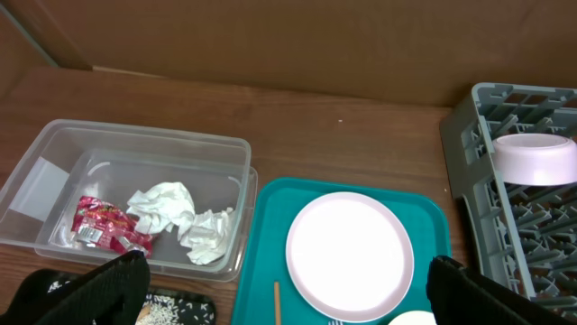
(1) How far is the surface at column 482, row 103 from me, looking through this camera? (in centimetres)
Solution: 50.9cm.
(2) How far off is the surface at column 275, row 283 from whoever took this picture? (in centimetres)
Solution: 42.4cm.
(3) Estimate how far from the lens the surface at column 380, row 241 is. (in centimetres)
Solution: Approximately 45.1cm.
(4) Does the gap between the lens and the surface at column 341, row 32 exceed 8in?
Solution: Yes.
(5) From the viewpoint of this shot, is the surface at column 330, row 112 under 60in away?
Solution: Yes.
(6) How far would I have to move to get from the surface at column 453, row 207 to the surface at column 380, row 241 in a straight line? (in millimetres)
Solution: It's about 147mm.
